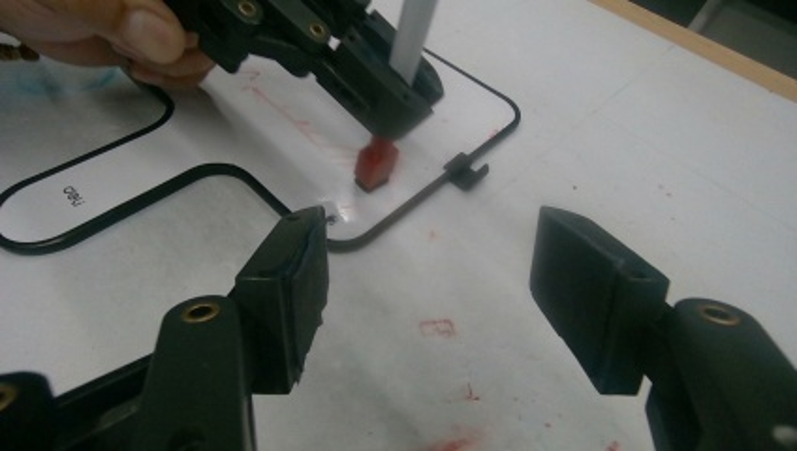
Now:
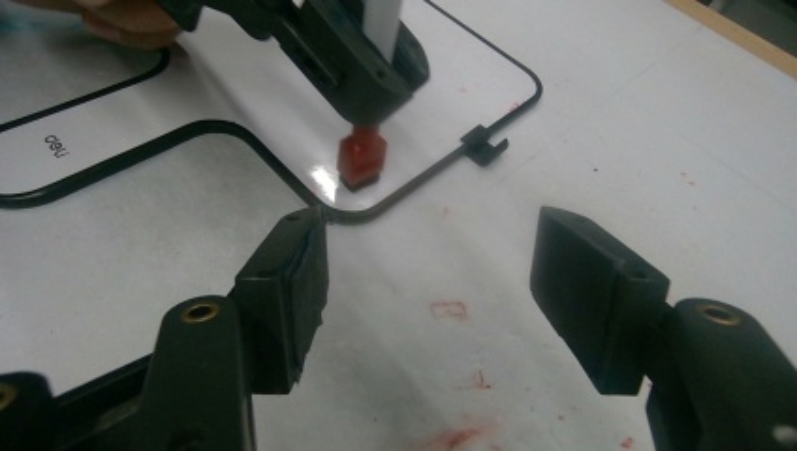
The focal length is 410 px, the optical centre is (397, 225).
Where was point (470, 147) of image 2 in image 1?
[453, 173]
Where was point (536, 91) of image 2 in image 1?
[515, 117]
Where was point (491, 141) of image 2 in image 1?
[473, 167]
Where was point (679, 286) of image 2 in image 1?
hidden
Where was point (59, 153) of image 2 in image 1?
[76, 202]
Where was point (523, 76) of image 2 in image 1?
[502, 104]
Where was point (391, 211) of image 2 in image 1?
[381, 238]
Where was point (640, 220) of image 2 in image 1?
[619, 233]
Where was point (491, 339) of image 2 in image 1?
[478, 353]
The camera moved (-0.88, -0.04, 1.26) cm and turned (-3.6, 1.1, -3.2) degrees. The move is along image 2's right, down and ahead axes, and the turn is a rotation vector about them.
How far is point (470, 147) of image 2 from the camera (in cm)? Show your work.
Same point in image 1: (453, 173)
Lens distortion: small
Without the rotation = (453, 173) rotated by (3.6, -1.1, 3.2) degrees = (449, 150)
Shift in x = 449 - 470 = -21 px
Pixels from centre = 449 - 397 = 52 px
Depth = (focal length * move right - pixels from centre * move ahead) / shift = (410 * (-0.88) - 52 * 1.26) / (-21) = (-360.8 - 65.52) / (-21) = -426.32 / (-21) = 20.3 cm
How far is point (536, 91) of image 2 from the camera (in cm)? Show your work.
Same point in image 1: (515, 117)
Lens distortion: small
Without the rotation = (515, 117) rotated by (3.6, -1.1, 3.2) degrees = (515, 96)
Shift in x = 515 - 536 = -21 px
Pixels from centre = 515 - 397 = 118 px
Depth = (focal length * move right - pixels from centre * move ahead) / shift = (410 * (-0.88) - 118 * 1.26) / (-21) = (-360.8 - 148.68) / (-21) = -509.48 / (-21) = 24.3 cm
